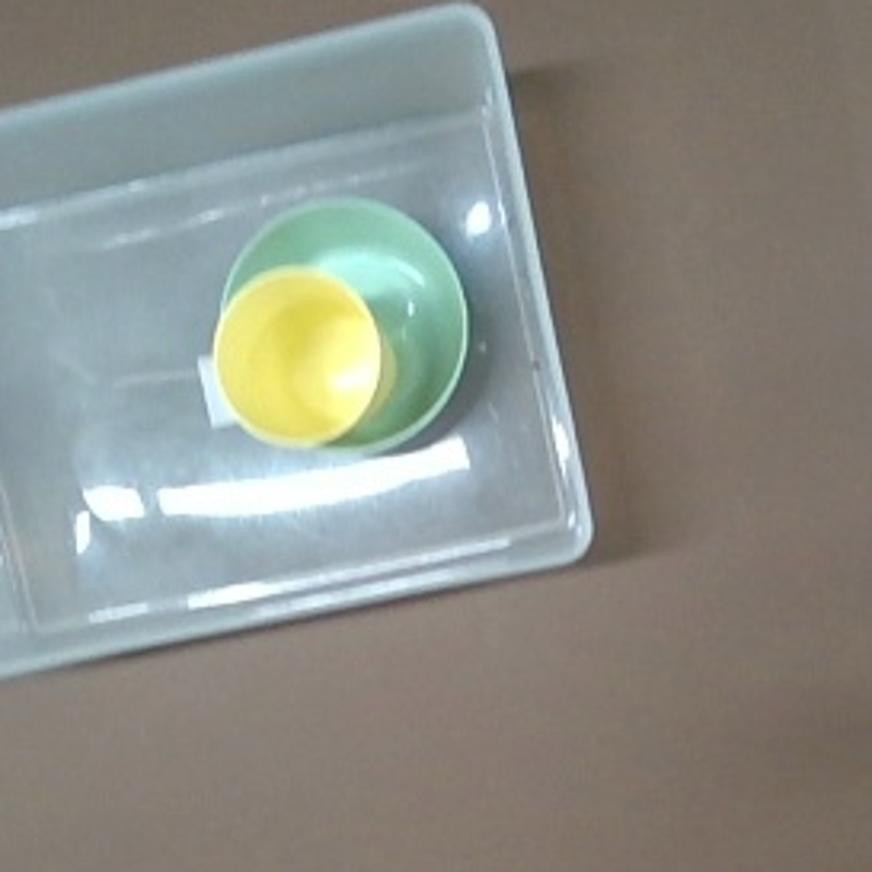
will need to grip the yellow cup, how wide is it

7.4 cm

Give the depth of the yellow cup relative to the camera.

Somewhere near 56.0 cm.

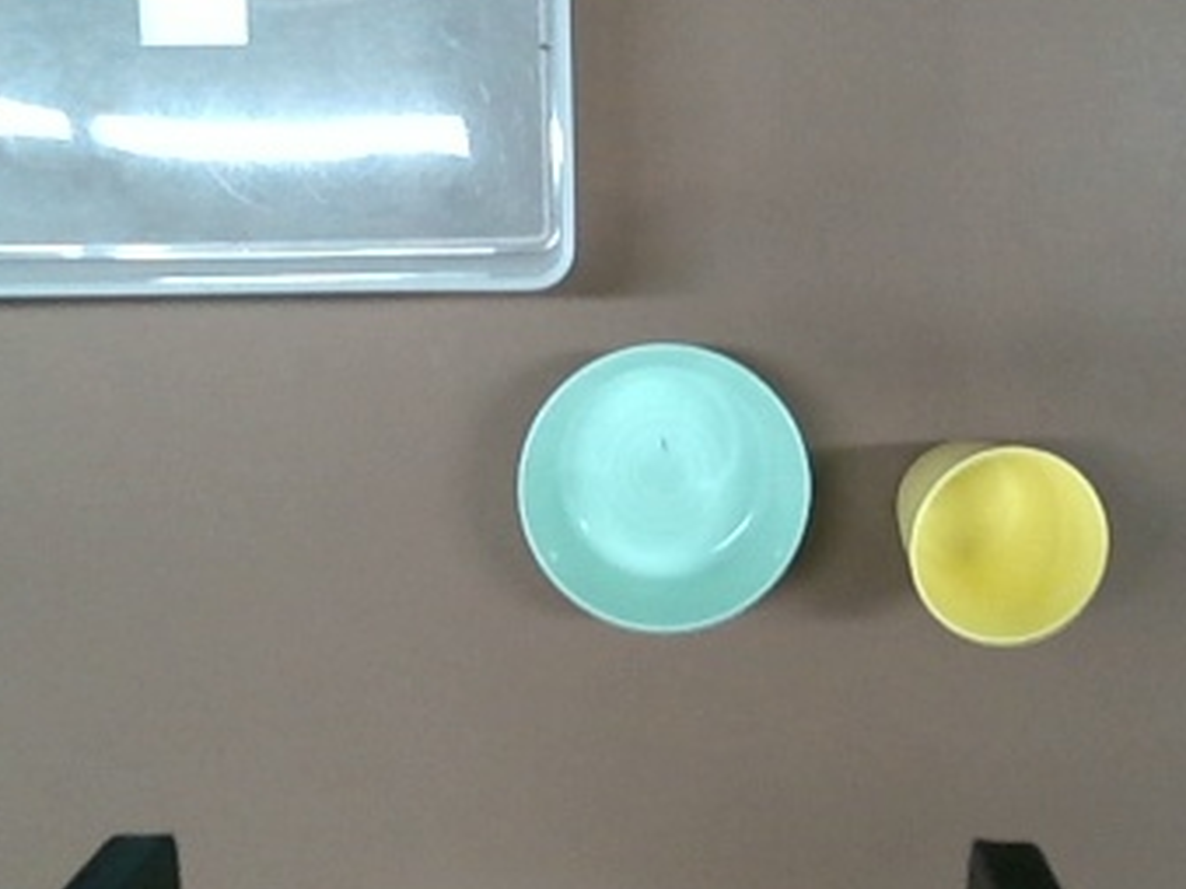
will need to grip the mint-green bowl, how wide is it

12.5 cm

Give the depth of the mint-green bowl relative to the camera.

Somewhere near 59.9 cm.

